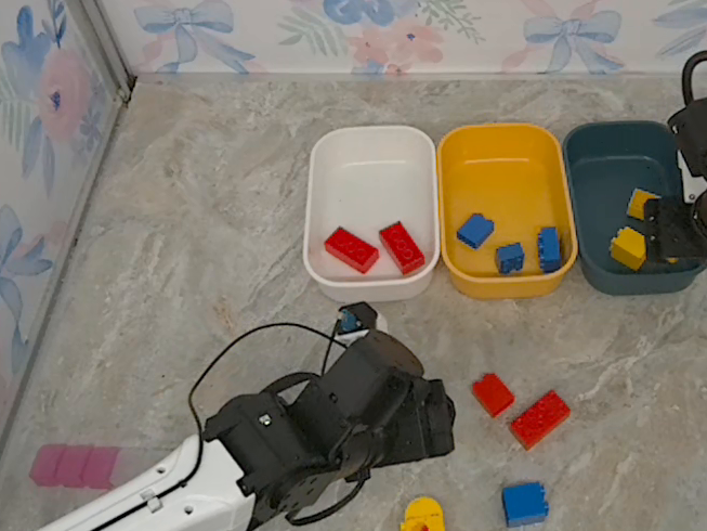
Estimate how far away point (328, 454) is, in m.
0.606
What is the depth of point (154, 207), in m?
1.087
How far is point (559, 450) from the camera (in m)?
0.882
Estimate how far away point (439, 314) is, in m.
0.987
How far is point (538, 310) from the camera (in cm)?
98.9
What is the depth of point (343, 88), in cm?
122.3
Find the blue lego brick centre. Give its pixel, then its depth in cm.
(526, 504), 84.3 cm
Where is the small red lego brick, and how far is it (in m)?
(495, 397), 0.913 m
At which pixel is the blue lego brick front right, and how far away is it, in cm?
(479, 228), 104.9 cm
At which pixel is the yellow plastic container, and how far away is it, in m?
(507, 211), 1.062 m
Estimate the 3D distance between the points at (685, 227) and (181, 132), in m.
0.734
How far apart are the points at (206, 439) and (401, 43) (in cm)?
76.2
